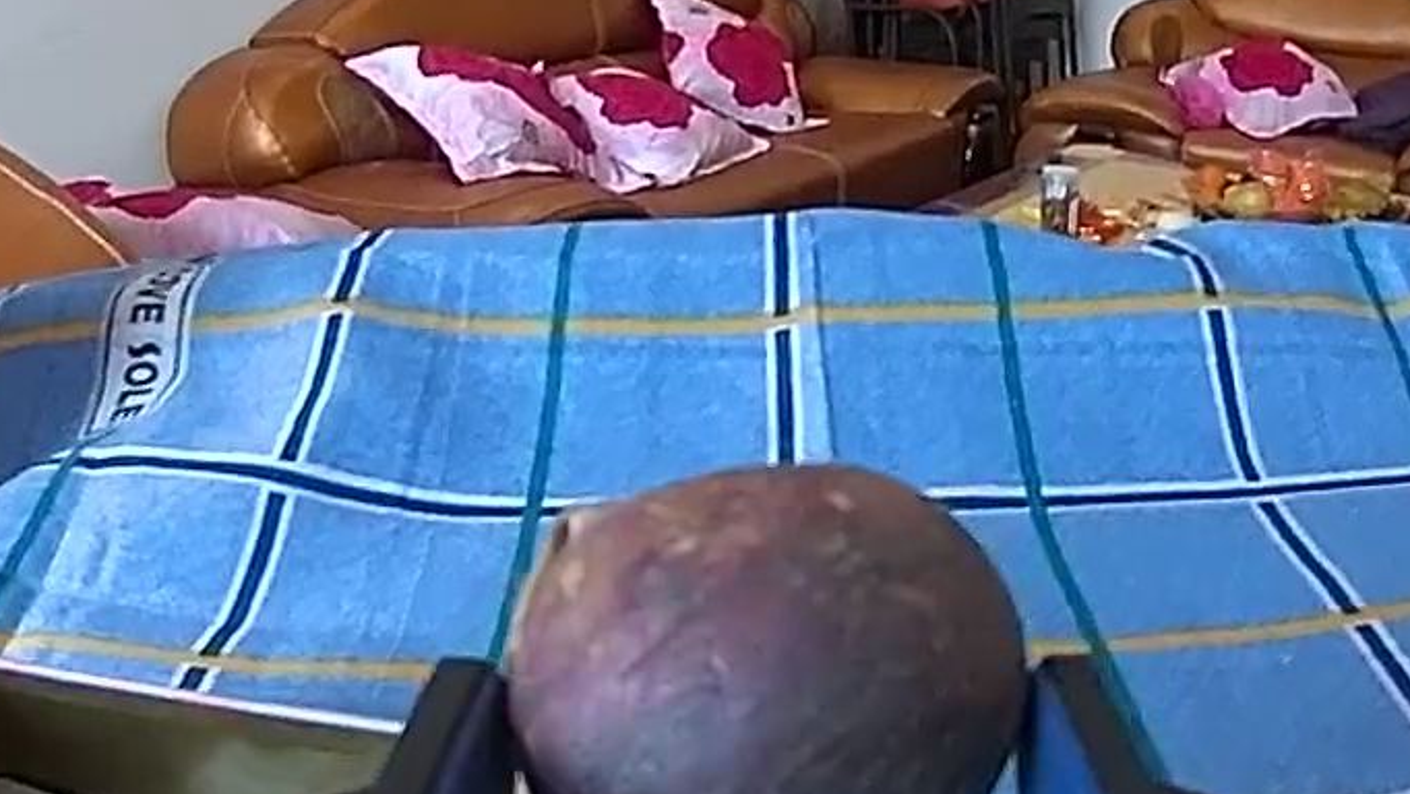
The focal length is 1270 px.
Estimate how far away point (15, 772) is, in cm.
23.5
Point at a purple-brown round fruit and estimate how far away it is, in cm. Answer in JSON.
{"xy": [772, 673], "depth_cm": 10.0}
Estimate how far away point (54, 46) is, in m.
2.13
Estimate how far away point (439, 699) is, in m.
0.10
